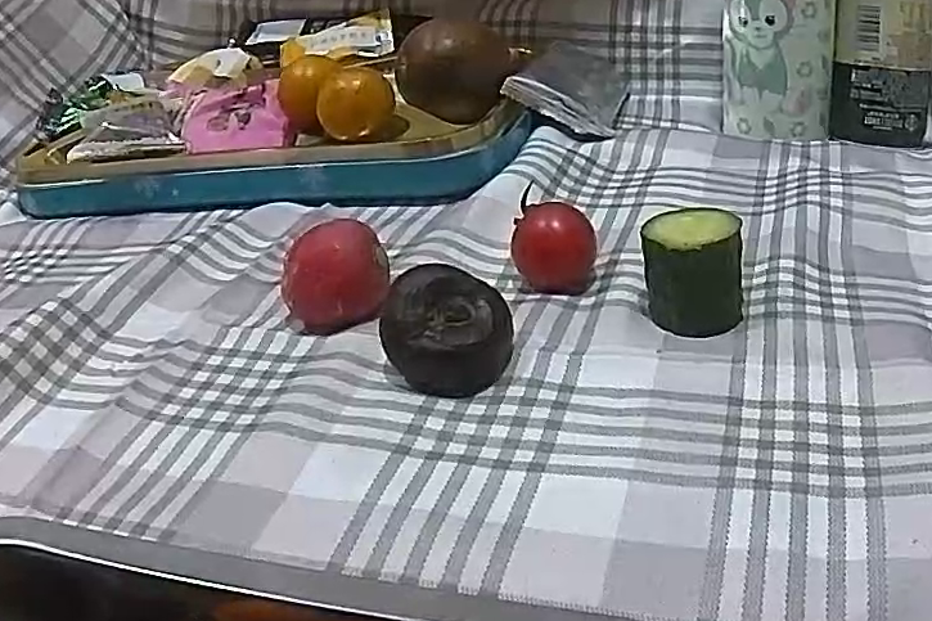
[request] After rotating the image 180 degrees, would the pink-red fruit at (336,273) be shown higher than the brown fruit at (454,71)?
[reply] yes
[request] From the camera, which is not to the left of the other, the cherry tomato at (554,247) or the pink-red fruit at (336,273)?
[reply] the cherry tomato
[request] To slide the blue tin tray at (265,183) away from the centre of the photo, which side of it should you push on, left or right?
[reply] right
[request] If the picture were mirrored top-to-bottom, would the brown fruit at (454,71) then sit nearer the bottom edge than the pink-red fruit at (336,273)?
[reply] yes
